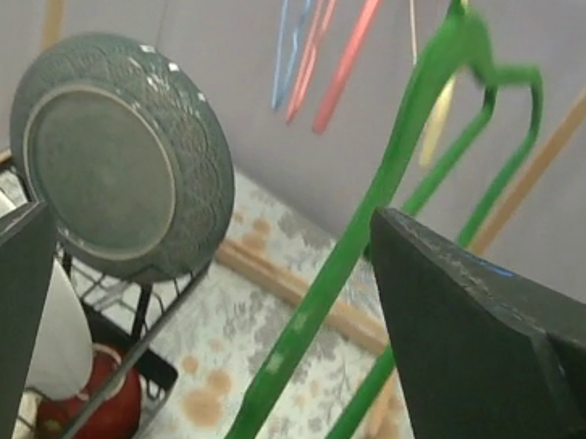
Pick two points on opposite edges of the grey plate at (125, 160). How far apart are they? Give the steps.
Physical size ≈ 21.1 cm
Opposite edges: (54, 43), (196, 272)
Size in the image = √((196 − 54)² + (272 − 43)²) = 269 px
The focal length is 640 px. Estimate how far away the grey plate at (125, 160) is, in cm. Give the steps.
Depth = focal length × physical size ÷ size in the image = 640 × 21.1 ÷ 269 = 50.2 cm
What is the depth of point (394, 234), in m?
0.13
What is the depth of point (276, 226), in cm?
97.5
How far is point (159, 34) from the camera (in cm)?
112.8
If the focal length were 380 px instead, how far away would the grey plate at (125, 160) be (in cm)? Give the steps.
Depth = focal length × physical size ÷ size in the image = 380 × 21.1 ÷ 269 = 29.8 cm
